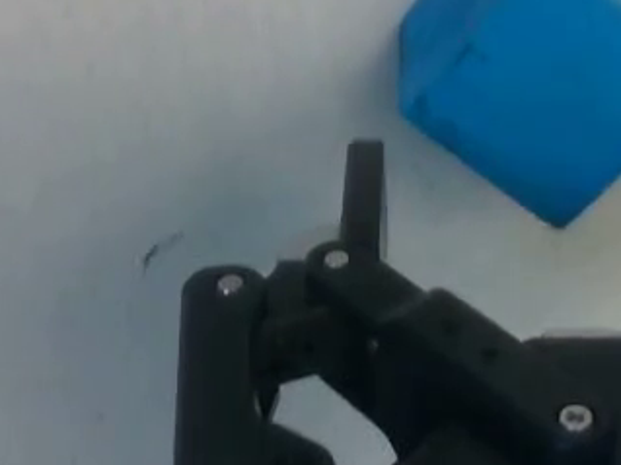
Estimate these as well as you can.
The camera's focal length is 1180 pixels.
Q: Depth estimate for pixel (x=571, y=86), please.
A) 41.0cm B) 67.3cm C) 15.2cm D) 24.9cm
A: D
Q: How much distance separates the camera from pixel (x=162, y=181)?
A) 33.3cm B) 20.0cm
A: A
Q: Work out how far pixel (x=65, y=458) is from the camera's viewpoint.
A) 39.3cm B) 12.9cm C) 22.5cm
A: A
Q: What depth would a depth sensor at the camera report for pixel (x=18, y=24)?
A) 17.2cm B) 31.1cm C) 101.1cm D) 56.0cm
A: B
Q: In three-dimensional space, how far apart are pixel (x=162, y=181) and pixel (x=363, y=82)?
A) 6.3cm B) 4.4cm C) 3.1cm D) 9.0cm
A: A
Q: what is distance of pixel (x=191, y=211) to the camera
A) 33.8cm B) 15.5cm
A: A
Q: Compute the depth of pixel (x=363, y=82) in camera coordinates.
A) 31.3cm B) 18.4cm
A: A
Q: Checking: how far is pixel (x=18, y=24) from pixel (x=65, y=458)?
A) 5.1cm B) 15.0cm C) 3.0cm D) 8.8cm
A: B
